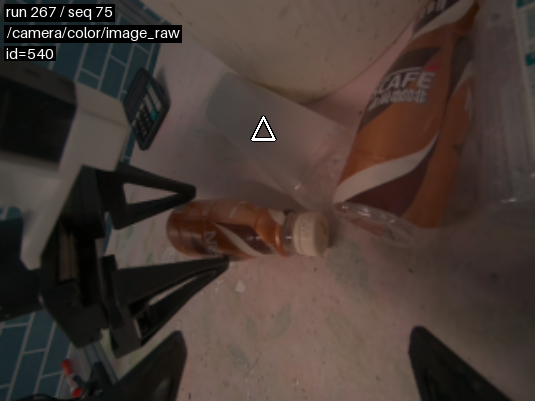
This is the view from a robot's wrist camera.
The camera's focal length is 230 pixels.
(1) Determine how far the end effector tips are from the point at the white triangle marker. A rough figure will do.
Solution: The Euclidean distance from the gripper fingertips to the point at the white triangle marker is 145 millimetres.
